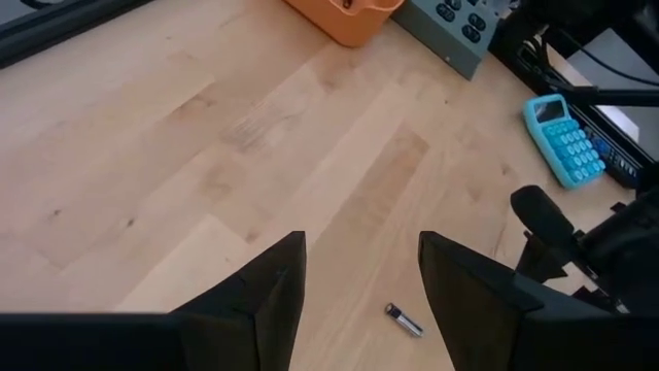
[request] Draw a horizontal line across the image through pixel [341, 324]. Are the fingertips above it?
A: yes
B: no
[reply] A
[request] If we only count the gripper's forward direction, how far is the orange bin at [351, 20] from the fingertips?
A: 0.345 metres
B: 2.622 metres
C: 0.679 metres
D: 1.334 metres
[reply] A
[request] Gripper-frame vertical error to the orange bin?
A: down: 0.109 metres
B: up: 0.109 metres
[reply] B
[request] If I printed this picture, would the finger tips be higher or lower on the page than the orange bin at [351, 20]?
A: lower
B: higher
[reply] A
